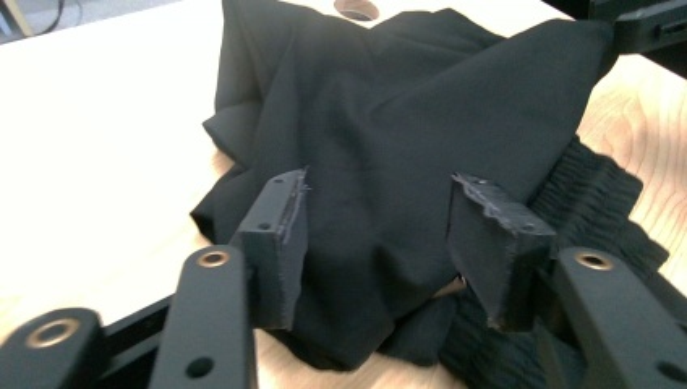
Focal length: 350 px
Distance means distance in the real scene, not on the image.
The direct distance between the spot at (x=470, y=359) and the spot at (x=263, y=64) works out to 196 mm.
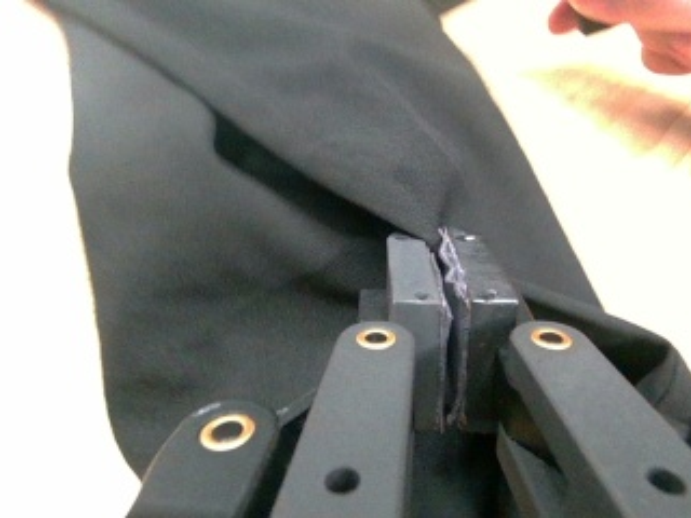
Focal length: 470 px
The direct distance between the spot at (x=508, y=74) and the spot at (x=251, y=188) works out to 124 mm.
